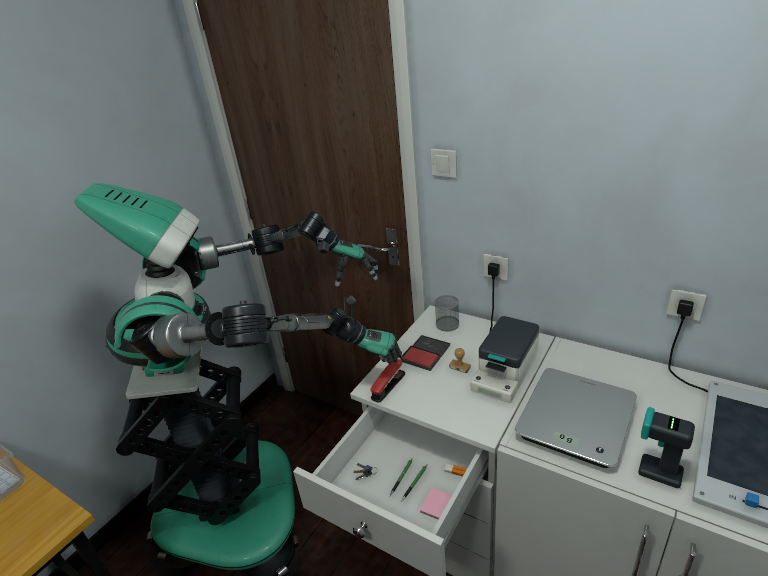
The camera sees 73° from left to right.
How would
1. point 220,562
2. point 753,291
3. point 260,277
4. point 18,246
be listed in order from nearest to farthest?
point 753,291 → point 18,246 → point 220,562 → point 260,277

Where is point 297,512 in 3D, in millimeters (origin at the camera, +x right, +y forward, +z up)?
(-358, 2150, -929)

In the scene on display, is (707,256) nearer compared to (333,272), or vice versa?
(707,256)

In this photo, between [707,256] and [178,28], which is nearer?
[707,256]

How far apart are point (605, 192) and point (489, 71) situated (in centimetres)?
45.2

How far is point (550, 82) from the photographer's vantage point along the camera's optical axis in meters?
1.335

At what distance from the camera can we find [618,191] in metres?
1.380

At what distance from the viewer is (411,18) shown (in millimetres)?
1444

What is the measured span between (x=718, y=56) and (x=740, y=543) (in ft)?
3.391

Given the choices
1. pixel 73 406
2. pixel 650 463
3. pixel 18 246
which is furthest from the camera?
pixel 73 406

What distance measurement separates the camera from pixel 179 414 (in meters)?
1.614

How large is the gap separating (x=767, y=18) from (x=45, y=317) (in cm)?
212.5

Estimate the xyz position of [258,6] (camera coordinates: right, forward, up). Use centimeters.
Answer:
(-40.9, 169.4, 91.7)

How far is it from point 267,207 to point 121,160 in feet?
1.841

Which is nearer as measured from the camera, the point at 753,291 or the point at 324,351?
the point at 753,291

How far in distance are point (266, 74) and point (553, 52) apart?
995mm

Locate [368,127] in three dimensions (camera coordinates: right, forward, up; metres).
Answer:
(-0.051, 1.700, 0.525)

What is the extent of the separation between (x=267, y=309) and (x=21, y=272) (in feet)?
3.461

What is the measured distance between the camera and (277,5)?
1.654 meters

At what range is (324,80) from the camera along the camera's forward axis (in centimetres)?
170.0

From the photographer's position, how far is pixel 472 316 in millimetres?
1837

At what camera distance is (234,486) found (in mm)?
1931

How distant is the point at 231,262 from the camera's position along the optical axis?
238.2cm
